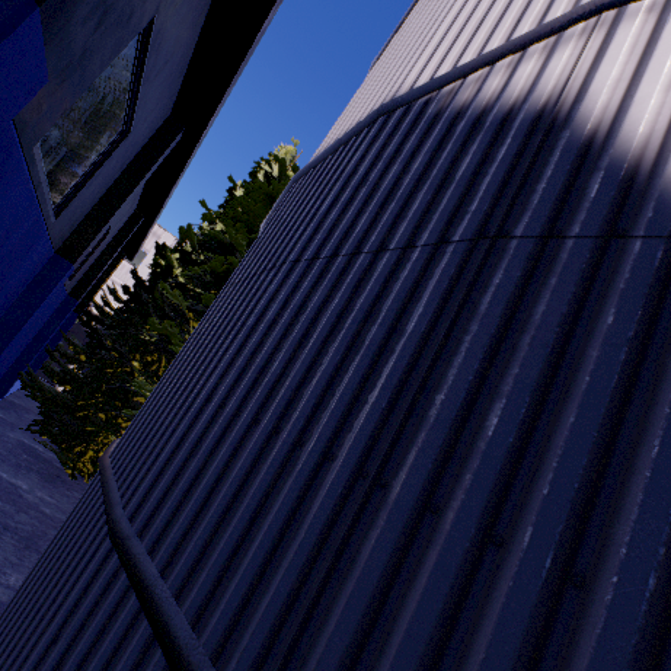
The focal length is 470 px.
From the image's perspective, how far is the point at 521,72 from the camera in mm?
2285

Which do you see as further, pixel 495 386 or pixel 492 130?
pixel 492 130

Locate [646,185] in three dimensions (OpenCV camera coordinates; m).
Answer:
(0.97, -0.47, 1.48)

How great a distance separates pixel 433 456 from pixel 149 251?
40787 mm

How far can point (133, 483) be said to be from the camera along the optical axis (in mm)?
2633

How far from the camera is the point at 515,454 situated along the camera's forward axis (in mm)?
1248

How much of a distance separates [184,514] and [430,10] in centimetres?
472

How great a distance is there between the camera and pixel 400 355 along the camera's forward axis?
1.68m

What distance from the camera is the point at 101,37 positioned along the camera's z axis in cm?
528

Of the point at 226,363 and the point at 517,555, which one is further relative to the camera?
the point at 226,363

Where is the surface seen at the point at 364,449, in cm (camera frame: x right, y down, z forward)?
(9, 37, 154)

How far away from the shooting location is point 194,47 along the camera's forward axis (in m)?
9.91

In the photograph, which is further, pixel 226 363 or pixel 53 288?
pixel 53 288

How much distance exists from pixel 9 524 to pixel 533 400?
10.6 metres

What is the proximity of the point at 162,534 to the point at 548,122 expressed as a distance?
2.39m

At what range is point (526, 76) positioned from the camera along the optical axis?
223 centimetres

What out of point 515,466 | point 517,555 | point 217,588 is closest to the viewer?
point 517,555

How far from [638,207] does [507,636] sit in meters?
1.26

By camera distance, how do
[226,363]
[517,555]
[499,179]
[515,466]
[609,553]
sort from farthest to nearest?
[226,363], [499,179], [515,466], [517,555], [609,553]

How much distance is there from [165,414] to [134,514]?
801 millimetres

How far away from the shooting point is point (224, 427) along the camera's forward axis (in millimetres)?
2237

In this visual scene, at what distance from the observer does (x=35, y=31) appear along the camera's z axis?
2.93 meters

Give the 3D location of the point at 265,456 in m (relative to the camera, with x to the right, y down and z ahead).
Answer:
(-0.29, 0.49, 1.88)
